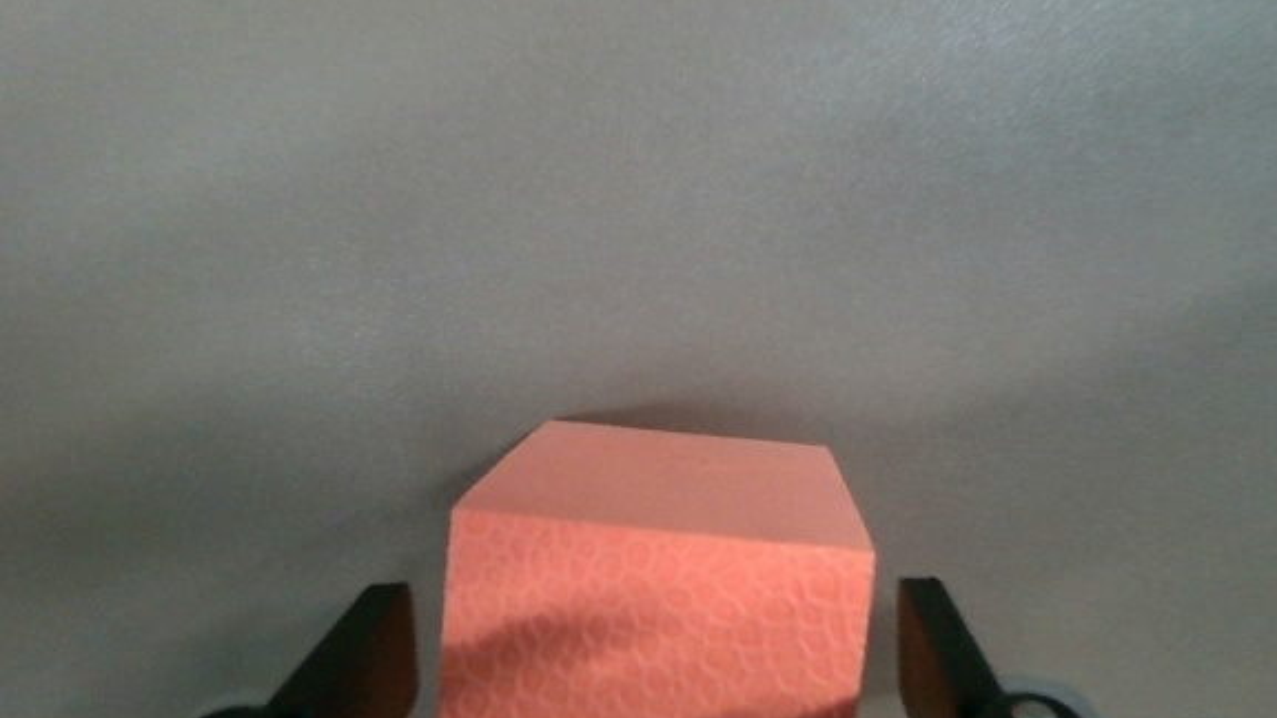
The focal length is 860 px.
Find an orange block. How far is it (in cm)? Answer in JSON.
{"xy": [657, 606], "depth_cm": 11.8}
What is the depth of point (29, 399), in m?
0.182
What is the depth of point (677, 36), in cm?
17.7
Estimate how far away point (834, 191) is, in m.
0.178
